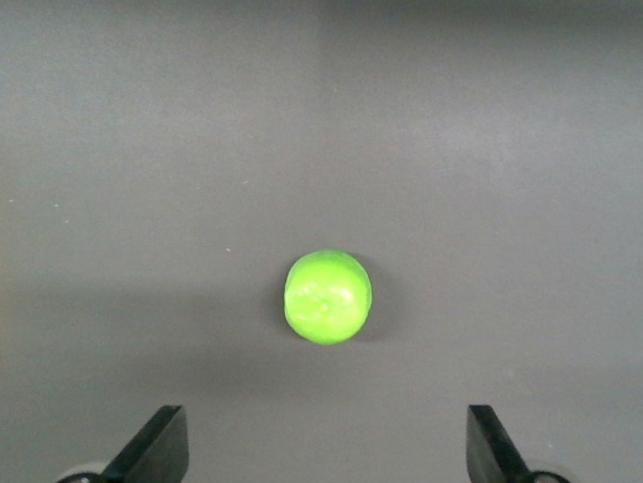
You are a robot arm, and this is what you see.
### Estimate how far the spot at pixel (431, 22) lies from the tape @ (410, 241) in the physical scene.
Not in the image

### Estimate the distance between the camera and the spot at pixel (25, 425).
48.7 cm

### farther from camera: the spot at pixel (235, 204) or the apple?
The spot at pixel (235, 204)

